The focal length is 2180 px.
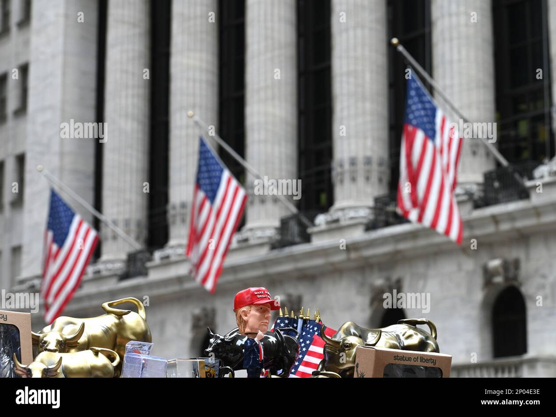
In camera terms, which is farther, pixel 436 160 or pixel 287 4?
pixel 287 4

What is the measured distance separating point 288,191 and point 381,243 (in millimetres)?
11320

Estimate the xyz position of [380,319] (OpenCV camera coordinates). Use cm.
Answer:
(301, 326, 6400)

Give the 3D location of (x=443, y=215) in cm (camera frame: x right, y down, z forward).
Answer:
(382, 17, 5041)

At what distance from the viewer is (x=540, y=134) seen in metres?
61.2

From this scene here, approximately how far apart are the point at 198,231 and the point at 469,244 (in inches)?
294

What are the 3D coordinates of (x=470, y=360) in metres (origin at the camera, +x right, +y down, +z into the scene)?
(5.02, 3.96, 57.00)

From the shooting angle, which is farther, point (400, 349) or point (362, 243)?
point (362, 243)

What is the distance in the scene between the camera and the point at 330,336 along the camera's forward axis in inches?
556

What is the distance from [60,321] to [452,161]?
39174 mm

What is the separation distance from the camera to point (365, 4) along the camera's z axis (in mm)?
68750

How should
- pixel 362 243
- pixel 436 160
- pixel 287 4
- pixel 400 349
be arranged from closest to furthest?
pixel 400 349 < pixel 436 160 < pixel 362 243 < pixel 287 4

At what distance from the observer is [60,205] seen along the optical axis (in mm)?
71749

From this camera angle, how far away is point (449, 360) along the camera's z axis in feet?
36.8

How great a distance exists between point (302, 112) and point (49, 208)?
9.77 meters

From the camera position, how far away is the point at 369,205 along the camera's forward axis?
65.5 m

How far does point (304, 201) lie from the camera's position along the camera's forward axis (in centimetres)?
7431

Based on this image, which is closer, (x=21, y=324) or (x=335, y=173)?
(x=21, y=324)

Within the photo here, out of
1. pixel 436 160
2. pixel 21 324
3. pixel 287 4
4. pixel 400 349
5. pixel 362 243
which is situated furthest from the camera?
pixel 287 4

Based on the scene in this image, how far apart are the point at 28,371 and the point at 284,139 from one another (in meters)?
63.3

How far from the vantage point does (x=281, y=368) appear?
506 inches

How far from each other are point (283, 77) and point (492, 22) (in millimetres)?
10261

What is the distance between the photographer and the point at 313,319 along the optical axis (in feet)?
47.8
